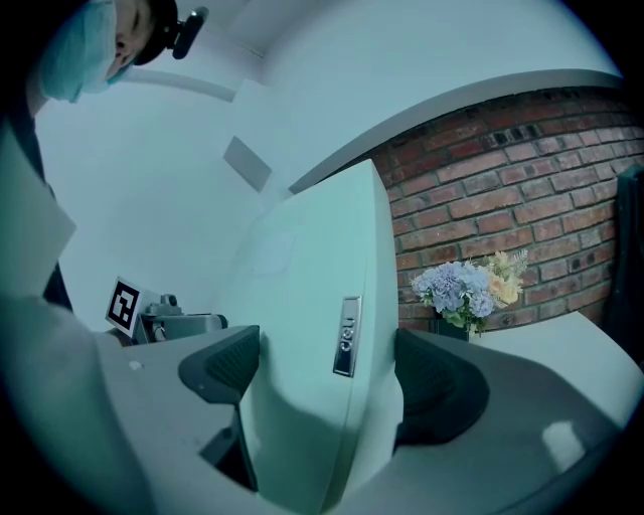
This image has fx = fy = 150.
Next: depth of the spot at column 349, row 260 minus depth of the small grey tag at column 347, row 337. I need it in mm. Just the number.
Answer: 21
Measure how far the spot at column 422, row 228 and the spot at column 231, row 258 are from each other. I need it in mm. Just the number.
Answer: 659
How big is the depth gap between the spot at column 422, row 228 and the spot at column 348, row 234? I need it in mm. Just the number.
Answer: 332
The spot at column 348, row 234 from the small grey tag at column 347, row 337, distance? I need it in mm. Just the number.
Answer: 58
Say the depth of the spot at column 351, row 228. I need it in mm. Just the number.
Answer: 94
Depth estimate for the spot at column 231, row 258, please. I need it in mm. Just the number.
Answer: 512
Does the spot at column 440, row 209 lie beyond 180mm of the camera? Write 1 for yes and 0 for no.
Answer: 1
